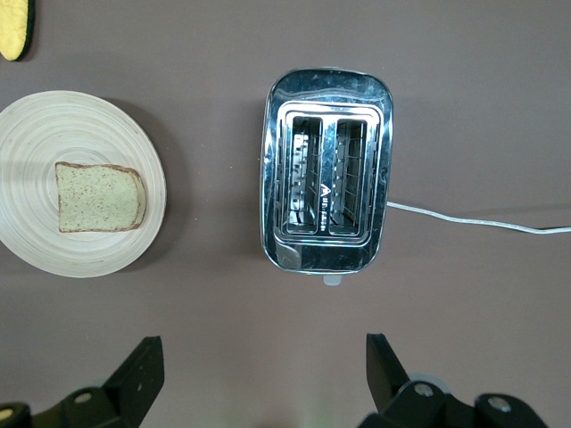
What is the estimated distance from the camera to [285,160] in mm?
409

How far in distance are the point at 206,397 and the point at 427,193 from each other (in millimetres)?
564

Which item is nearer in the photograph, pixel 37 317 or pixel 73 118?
pixel 73 118

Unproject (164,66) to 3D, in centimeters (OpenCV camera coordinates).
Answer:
(-19.9, -24.2, 55.7)

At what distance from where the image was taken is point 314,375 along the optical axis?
2.167ft

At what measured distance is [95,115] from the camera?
21.23 inches

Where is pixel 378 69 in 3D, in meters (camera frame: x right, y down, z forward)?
(0.149, -0.239, 0.560)

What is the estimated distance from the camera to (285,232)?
16.71 inches

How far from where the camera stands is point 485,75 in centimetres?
56.5

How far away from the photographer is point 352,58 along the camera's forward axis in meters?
0.557

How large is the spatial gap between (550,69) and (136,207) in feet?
2.350

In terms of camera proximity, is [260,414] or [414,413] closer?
[414,413]

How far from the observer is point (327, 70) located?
0.391m

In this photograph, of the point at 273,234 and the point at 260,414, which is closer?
the point at 273,234

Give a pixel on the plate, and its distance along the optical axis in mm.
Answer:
(36, 134), 548 mm

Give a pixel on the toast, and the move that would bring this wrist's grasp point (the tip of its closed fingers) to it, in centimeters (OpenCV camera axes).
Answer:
(97, 196), offset (-30.0, -9.1, 39.8)

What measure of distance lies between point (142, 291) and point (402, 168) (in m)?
0.512

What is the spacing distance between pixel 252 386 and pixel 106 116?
1.792ft

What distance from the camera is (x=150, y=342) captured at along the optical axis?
5.67 inches
